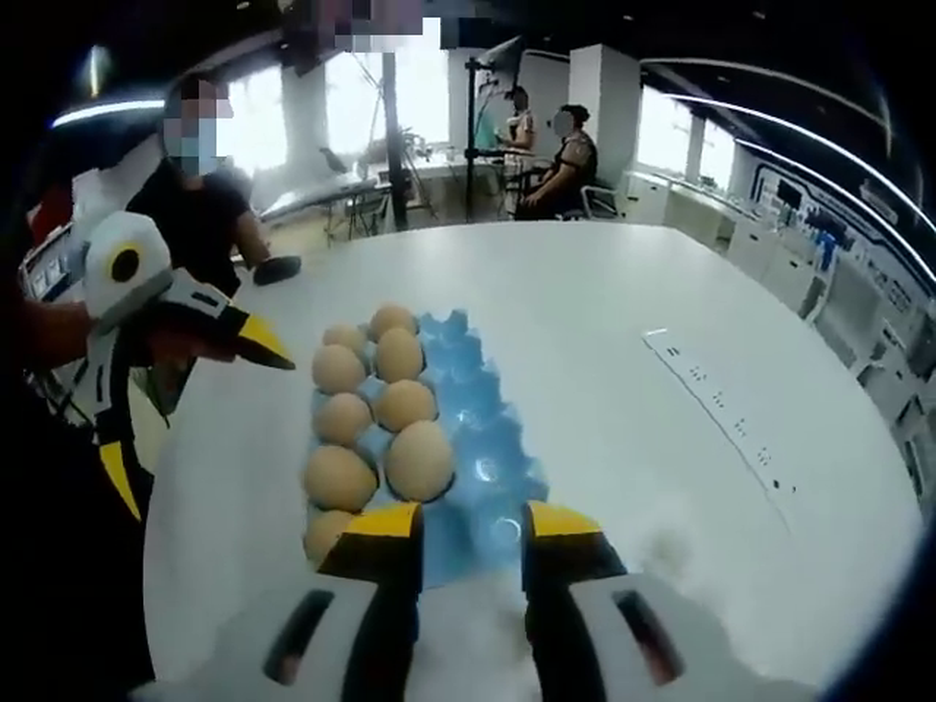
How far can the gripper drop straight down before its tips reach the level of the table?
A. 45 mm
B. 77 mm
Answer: B
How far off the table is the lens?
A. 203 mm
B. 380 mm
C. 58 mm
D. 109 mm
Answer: A
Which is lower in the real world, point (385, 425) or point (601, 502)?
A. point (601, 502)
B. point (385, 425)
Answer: A
